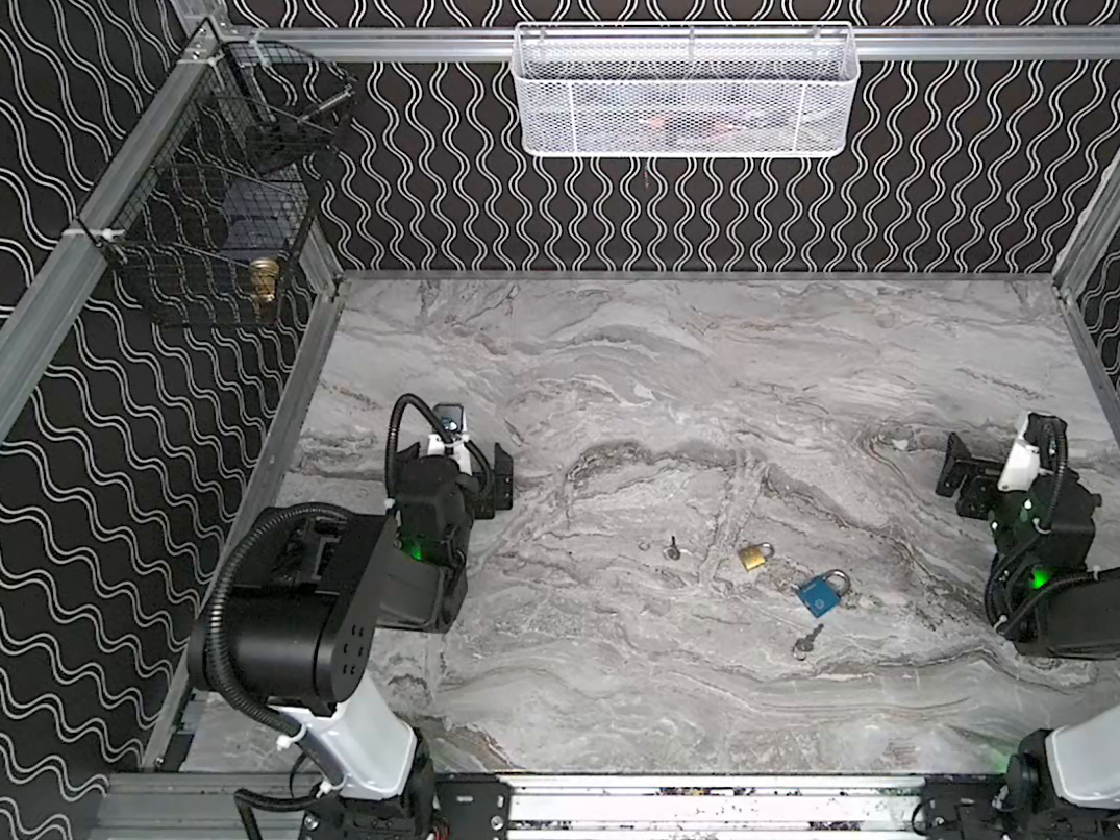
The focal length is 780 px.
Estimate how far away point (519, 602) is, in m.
0.900
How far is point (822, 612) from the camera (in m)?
0.888
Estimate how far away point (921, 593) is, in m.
0.907
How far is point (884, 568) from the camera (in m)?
0.925
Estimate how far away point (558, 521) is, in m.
0.964
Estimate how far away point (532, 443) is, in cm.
103.5
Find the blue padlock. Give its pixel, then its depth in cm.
(824, 594), 89.9 cm
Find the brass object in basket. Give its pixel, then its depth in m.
(263, 268), 0.826 m
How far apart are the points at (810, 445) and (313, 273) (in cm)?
80.9
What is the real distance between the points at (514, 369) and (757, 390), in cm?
34.7
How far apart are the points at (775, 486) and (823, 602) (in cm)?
16.2
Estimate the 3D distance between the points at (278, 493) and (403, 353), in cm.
25.2
